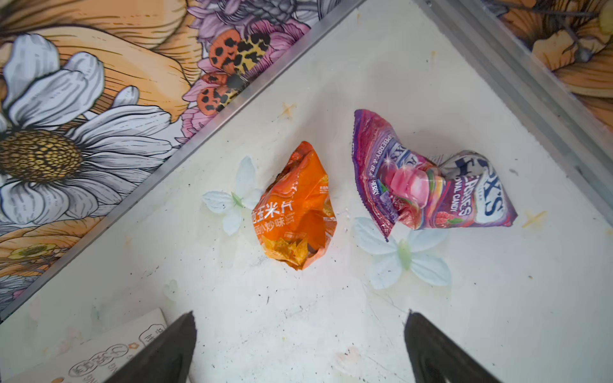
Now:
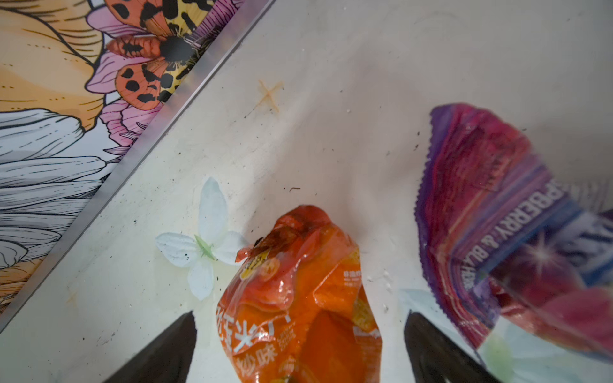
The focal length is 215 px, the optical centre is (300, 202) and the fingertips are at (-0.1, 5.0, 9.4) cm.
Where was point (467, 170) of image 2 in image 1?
[367, 134]
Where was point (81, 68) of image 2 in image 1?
[185, 86]
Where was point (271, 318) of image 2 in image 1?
[284, 200]
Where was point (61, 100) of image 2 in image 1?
[168, 102]
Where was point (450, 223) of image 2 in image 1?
[364, 159]
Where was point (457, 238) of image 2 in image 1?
[366, 165]
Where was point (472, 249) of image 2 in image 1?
[370, 167]
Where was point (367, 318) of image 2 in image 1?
[330, 210]
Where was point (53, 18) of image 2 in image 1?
[184, 61]
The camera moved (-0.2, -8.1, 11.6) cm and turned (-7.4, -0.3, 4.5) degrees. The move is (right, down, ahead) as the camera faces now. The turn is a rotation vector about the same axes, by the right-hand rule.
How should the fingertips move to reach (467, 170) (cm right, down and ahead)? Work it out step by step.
In image 1: (367, 134)
Lens distortion: small
With the camera's turn undone = (367, 134) rotated by (7.4, 0.3, -4.5) degrees = (365, 96)
Parallax in x = 365 - 467 = -102 px
Pixels from centre = 365 - 300 = 65 px
Depth = (focal length * move right - pixels from centre * move ahead) / parallax = (215 * (-0.2) - 65 * 11.6) / (-102) = (-43 - 754) / (-102) = -797 / (-102) = 7.8 cm
Right of the camera = (x - centre x) * depth / focal length = (467 - 300) * 7.8 / 215 = 6.1 cm
Down from the camera = (y - centre y) * depth / focal length = (170 - 202) * 7.8 / 215 = -1.2 cm
Offset = (right, down, depth) - fingertips = (6.1, -1.2, 7.8) - (-0.1, 5.0, 9.4) = (6.2, -6.2, -1.6) cm
If I closed now, would that point be between the fingertips? no
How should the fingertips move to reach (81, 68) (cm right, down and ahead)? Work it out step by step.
In image 1: (185, 86)
Lens distortion: small
With the camera's turn undone = (185, 86) rotated by (7.4, 0.3, -4.5) degrees = (167, 58)
Parallax in x = 167 - 81 = 86 px
Pixels from centre = 167 - 300 = -133 px
Depth = (focal length * move right - pixels from centre * move ahead) / parallax = (215 * (-0.2) - (-133) * 11.6) / 86 = (-43 - (-1542.8)) / 86 = 1499.8 / 86 = 17.4 cm
Right of the camera ≈ -17.7 cm
Down from the camera ≈ -10.3 cm
Offset = (right, down, depth) - fingertips = (-17.7, -10.3, 17.4) - (-0.1, 5.0, 9.4) = (-17.6, -15.3, 8.0) cm
If I closed now, would that point be between the fingertips? no
